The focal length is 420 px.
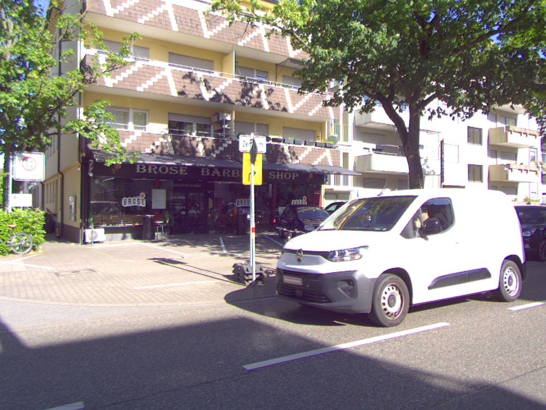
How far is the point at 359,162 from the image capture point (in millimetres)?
25352

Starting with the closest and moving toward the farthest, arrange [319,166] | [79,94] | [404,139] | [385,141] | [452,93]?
[452,93]
[404,139]
[79,94]
[319,166]
[385,141]

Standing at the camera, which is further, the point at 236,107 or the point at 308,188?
the point at 308,188

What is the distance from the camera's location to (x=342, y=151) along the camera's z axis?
2612cm

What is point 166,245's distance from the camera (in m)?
15.1

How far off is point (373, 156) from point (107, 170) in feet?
49.0

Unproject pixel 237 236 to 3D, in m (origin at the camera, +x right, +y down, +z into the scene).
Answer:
(-1.55, 1.32, 18.12)

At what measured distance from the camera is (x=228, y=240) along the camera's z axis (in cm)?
1699

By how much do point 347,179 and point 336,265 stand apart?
20591mm

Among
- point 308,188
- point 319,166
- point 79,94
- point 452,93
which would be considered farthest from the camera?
point 308,188

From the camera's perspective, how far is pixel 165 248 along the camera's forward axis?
47.5 feet

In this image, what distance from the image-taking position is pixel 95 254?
12.6 metres

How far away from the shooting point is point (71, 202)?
58.6 ft

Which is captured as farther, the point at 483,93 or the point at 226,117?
the point at 226,117

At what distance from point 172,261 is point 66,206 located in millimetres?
11399

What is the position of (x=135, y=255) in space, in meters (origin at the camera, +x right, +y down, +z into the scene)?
(-4.12, 1.46, 12.36)

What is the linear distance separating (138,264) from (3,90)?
8690 millimetres

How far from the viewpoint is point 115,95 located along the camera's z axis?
1778 centimetres

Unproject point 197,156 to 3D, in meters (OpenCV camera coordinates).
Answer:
(-3.35, -2.04, 18.16)

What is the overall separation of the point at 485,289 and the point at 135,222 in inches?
604

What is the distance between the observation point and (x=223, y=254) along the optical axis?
491 inches

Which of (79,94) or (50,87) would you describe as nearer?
(50,87)

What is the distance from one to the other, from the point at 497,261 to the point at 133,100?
52.2 ft
